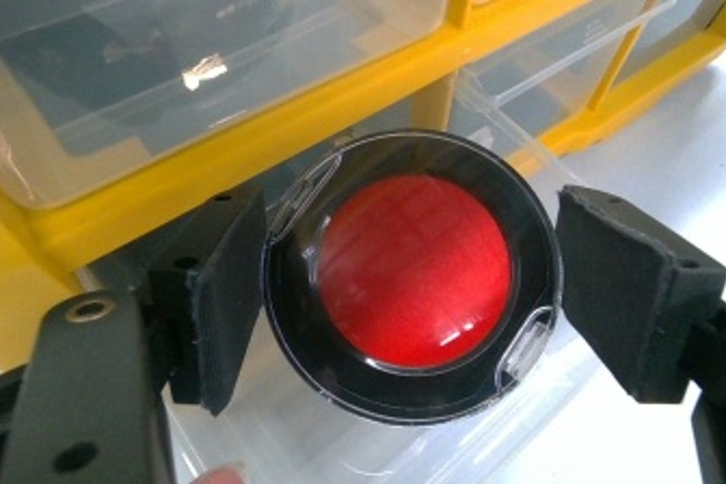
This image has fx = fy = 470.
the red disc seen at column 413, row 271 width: 1.5 in
